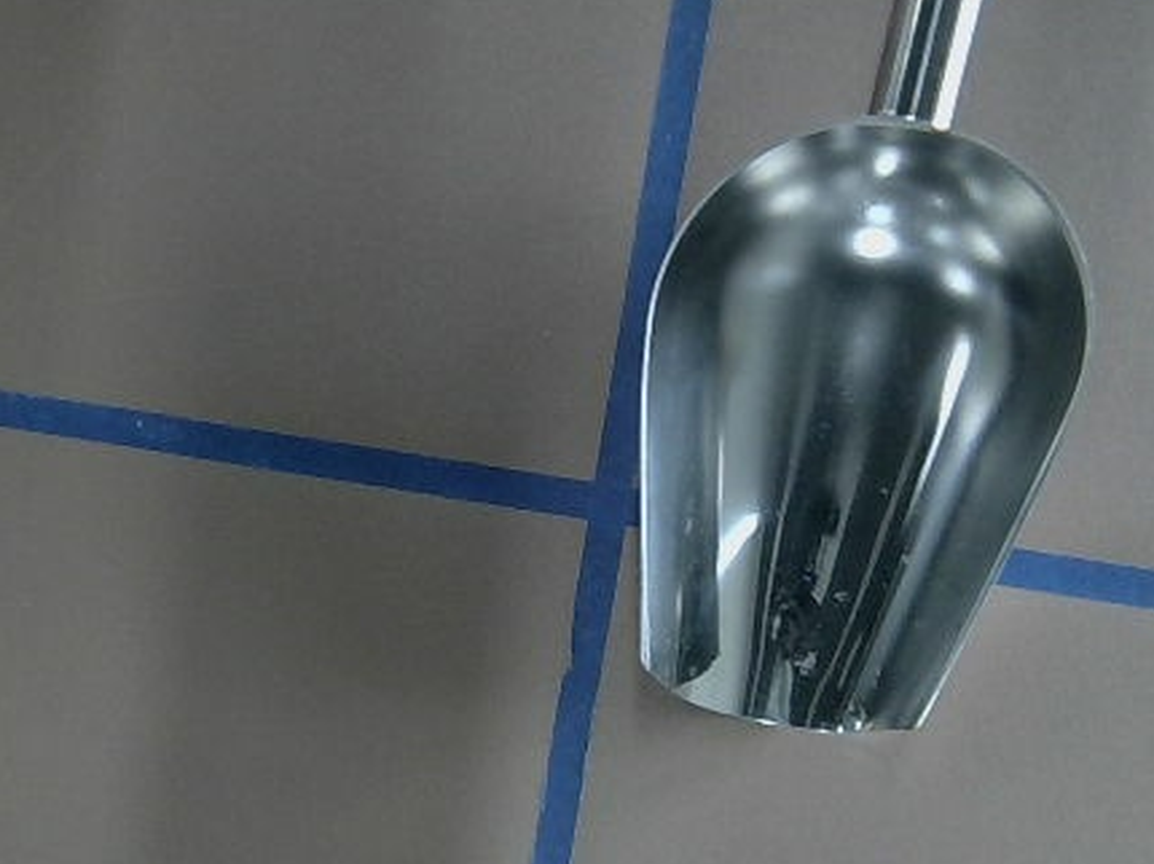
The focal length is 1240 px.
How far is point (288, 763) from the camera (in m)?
0.333
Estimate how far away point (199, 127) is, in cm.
32.6
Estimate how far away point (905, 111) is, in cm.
27.5
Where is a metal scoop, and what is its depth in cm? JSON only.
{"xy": [857, 427], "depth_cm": 28.8}
